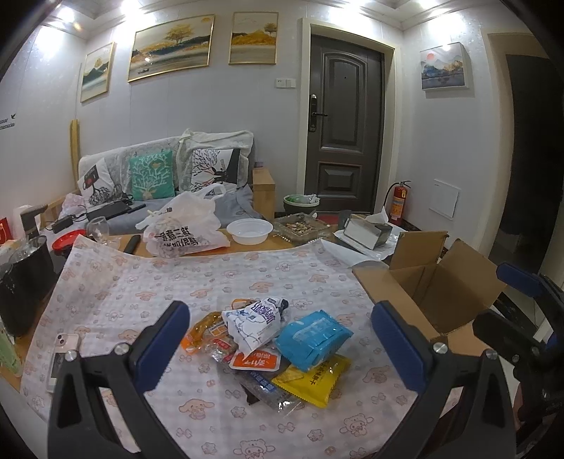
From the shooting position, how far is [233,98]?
1505 millimetres

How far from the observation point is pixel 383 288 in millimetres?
272

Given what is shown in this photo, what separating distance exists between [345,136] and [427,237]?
2.030 meters

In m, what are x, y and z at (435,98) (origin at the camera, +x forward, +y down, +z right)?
(1.256, -1.266, 1.395)

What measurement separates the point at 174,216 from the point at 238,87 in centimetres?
156.0

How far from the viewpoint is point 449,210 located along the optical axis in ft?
4.598

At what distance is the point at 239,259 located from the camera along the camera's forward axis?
0.558 m

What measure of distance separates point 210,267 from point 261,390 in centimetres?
35.3

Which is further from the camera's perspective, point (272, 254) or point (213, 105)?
point (213, 105)

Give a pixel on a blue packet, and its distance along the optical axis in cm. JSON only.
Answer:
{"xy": [312, 335], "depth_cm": 27.9}

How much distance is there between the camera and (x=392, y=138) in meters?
1.860

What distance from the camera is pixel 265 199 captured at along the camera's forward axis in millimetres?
1177

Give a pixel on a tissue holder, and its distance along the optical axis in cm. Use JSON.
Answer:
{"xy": [367, 231], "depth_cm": 54.3}

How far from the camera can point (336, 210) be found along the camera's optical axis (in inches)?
92.58

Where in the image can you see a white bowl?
[249,231]

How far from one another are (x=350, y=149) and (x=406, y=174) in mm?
656

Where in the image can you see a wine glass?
(99, 230)

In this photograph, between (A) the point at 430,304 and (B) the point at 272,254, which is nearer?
(A) the point at 430,304

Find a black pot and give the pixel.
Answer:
(25, 275)

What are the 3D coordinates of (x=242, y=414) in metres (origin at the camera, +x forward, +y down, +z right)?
(0.210, 0.229, -0.050)

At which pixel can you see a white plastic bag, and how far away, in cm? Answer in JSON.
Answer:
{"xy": [187, 230], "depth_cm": 49.4}

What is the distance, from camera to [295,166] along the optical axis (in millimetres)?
1853

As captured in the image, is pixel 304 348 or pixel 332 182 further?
pixel 332 182
